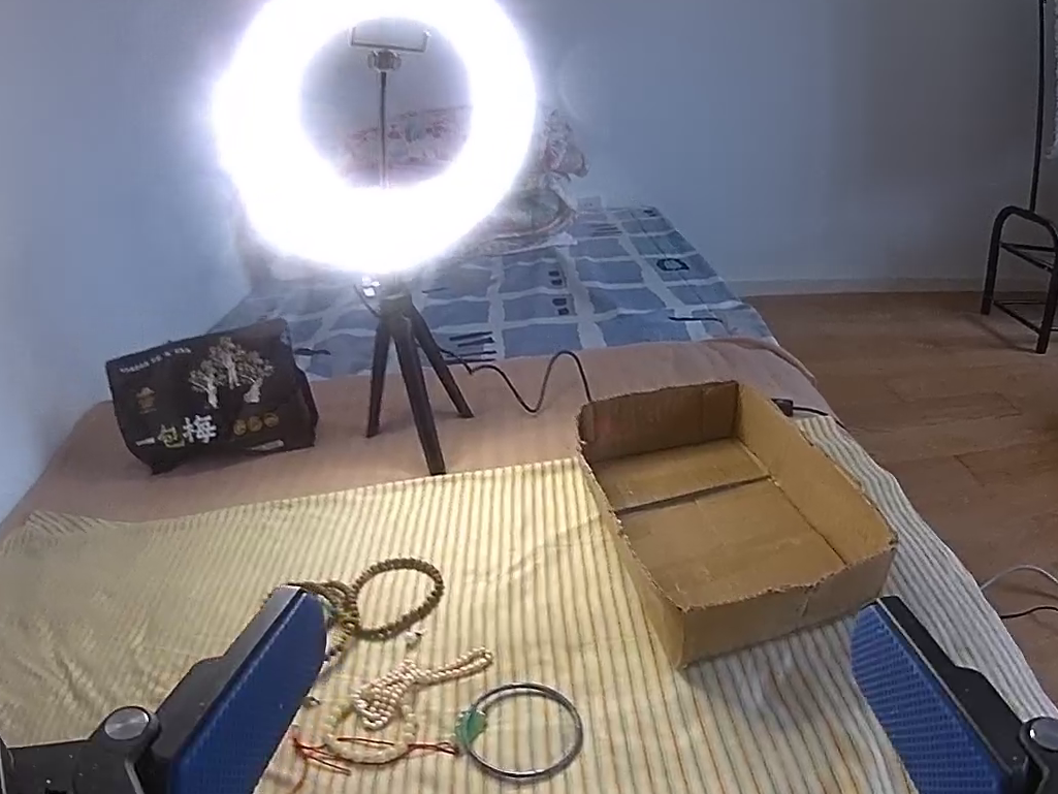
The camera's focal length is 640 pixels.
The black packet vs the cardboard box at pixel column 751, row 539, which is nearer the lens? -> the cardboard box
narrower than 8 centimetres, the cardboard box at pixel column 751, row 539? True or false? -> false
Work out how far the black tripod at pixel column 402, row 325 is from the camera's viewpoint. -> around 59 centimetres
